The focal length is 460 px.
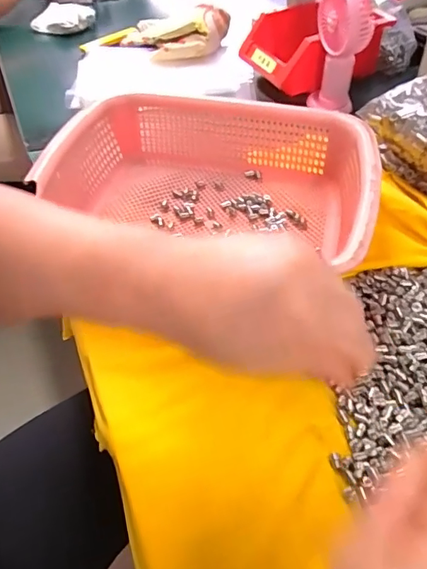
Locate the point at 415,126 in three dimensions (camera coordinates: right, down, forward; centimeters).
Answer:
(19.4, -15.0, 43.4)

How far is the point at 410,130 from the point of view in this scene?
1.435ft

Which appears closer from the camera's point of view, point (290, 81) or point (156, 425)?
point (156, 425)

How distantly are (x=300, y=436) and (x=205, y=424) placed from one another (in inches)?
2.71

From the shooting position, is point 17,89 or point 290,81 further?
point 17,89

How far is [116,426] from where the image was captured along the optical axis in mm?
342

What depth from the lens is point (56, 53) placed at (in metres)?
0.852

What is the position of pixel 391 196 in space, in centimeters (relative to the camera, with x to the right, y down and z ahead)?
(18.3, -8.9, 46.4)

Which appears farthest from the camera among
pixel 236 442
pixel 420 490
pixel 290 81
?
pixel 290 81

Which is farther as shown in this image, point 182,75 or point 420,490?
point 182,75

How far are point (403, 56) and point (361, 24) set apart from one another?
7.48 inches

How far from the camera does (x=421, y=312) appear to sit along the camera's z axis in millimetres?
381

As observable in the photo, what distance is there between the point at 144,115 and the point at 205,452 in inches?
14.09

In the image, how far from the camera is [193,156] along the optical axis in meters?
0.530

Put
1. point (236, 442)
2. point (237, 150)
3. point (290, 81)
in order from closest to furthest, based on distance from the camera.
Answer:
point (236, 442)
point (237, 150)
point (290, 81)

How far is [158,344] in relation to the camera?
372 millimetres

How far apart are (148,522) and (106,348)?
137 millimetres

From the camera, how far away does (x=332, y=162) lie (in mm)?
480

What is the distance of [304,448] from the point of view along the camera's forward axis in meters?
0.327

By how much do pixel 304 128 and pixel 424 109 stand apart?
0.114m

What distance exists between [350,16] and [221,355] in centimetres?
47.8

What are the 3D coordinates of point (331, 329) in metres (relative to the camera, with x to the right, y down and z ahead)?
(0.054, 0.021, 0.208)

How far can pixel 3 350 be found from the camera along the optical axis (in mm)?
1300
